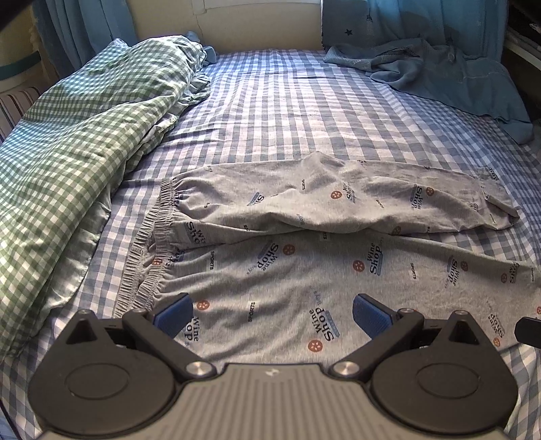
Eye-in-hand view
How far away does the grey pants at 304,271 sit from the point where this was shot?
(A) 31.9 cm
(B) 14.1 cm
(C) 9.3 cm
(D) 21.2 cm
A
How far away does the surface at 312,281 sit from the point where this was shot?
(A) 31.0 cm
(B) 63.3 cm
A
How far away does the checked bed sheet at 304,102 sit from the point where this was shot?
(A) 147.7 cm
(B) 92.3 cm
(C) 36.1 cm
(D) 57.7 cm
D
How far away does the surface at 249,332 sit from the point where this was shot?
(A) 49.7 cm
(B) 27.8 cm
B
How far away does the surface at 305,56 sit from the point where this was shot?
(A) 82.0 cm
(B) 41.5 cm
A
